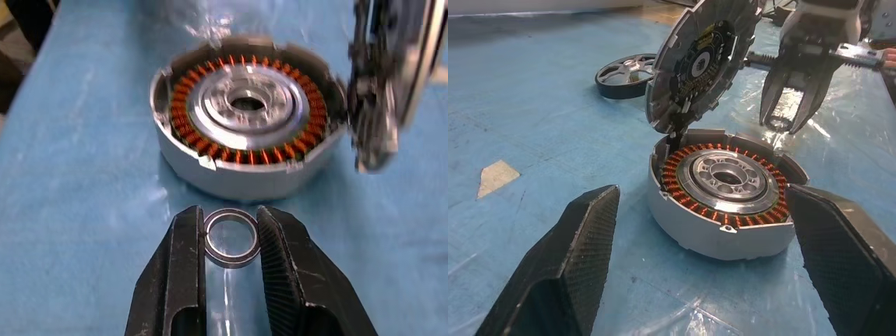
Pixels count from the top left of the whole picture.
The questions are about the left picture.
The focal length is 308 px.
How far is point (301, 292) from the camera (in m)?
0.061
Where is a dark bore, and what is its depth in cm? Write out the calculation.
Pixel: (246, 102)
Edges: (231, 103), (262, 103)
Apparent size = 262 - 231 = 31 px
True size: about 1.5 cm
Depth = focal length * true size / apparent size = 308 * 1.5 / 31 = 14.9 cm
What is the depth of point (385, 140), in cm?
9.6
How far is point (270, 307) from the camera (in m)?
0.080
